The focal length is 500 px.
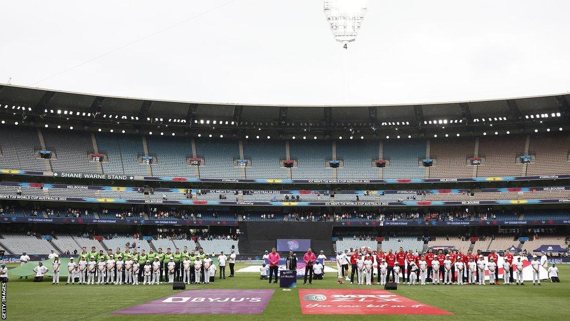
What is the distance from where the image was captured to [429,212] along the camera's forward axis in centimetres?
6128

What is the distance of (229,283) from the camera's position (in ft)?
81.2

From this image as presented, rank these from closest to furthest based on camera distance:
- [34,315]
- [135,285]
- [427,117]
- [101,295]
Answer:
[34,315] < [101,295] < [135,285] < [427,117]

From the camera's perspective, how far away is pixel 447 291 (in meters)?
20.9

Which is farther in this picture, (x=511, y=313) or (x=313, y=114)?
(x=313, y=114)

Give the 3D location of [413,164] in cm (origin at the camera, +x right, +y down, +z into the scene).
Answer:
(1583, 52, 6222)

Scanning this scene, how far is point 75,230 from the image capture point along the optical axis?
57750mm

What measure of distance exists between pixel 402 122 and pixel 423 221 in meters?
11.9

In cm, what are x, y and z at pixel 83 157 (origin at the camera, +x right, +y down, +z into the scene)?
(-2352, -29, 5894)

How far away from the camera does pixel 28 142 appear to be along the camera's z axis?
189 feet

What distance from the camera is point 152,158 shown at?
61531mm

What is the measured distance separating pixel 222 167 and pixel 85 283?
37094mm

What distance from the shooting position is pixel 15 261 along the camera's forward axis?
4697 centimetres

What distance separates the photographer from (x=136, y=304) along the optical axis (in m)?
16.1

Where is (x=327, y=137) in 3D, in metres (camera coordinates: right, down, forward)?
(5.42, -2.94, 64.12)

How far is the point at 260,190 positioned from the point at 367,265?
38.6 m

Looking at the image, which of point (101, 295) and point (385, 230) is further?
point (385, 230)

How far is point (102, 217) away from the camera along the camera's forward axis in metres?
57.4

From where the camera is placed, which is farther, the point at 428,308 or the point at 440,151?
the point at 440,151

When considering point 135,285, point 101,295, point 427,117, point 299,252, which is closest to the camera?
point 101,295

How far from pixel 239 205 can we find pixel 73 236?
19097mm

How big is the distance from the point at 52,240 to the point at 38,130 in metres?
13.5

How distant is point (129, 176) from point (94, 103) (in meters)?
9.17
